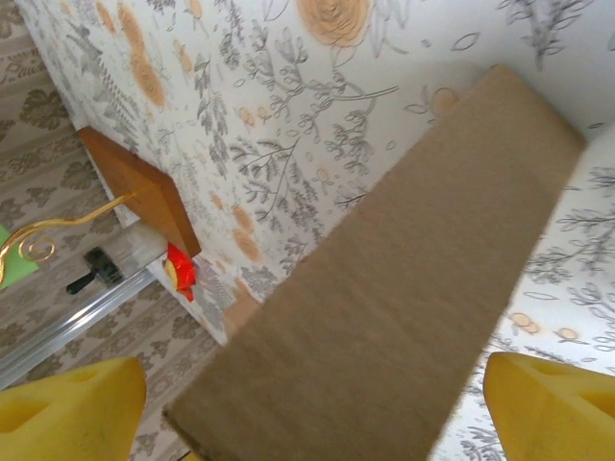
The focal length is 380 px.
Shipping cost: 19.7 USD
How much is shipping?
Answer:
Shipping costs 19.7 USD.
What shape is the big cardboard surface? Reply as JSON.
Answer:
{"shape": "rectangular"}
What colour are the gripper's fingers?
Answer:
Yellow
Give the vertical distance between the gripper's pointing direction and the paper box located at 384,289 in the hand-mounted camera view.
Answer:
Roughly 26mm up.
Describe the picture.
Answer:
A gripper's camera looks down at a cardboard object on a surface with a floral pattern, with a wooden block, a curled gold-coloured piece and a small red item off to the side.
camera to the paper box located at 384,289 distance pls
Answer:
That's 80mm.
Does the end effector need a leftward or rightward shift to align with the paper box located at 384,289?
Answer:
Right, judging by the image.
